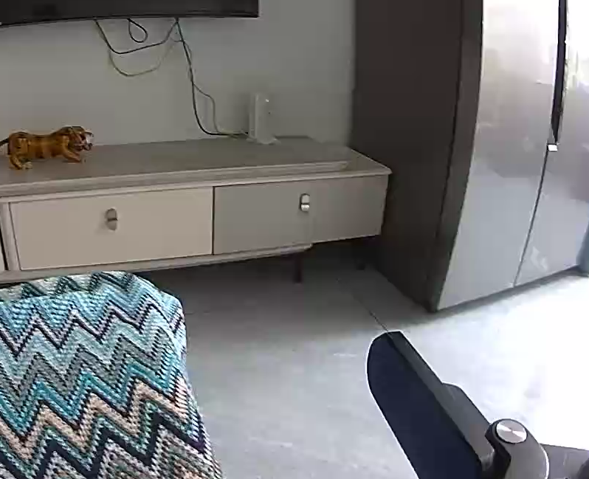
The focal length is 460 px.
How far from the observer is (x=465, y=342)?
1255 millimetres

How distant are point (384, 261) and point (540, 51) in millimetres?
858

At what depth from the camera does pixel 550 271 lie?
5.187ft

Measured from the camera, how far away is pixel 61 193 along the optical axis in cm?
105.0

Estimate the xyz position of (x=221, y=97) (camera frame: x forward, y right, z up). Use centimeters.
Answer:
(141.8, -22.9, 46.1)

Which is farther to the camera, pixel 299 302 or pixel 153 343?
pixel 299 302

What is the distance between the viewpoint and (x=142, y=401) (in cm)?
35.3

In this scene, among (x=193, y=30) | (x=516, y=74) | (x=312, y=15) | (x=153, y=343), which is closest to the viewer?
(x=153, y=343)

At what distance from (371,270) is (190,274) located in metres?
0.626

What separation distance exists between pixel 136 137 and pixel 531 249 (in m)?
1.401

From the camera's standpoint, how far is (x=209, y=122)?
1.440 metres

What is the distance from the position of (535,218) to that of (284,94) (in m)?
0.968

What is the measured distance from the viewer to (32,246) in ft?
3.528

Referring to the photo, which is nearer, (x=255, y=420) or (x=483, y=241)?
(x=255, y=420)

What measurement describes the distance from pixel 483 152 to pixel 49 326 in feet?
3.657

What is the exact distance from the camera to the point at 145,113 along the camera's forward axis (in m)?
1.337

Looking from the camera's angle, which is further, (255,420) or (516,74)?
(516,74)

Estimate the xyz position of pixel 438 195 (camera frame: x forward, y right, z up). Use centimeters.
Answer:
(128.4, 42.5, 12.0)

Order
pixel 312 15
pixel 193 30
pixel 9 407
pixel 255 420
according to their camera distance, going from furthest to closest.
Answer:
pixel 312 15, pixel 193 30, pixel 255 420, pixel 9 407

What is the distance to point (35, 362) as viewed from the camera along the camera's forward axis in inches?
14.55

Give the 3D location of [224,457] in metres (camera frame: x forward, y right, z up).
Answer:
(0.832, -0.117, -0.437)

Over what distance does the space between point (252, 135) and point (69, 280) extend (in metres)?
1.071

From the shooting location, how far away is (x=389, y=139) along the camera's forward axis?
1467mm
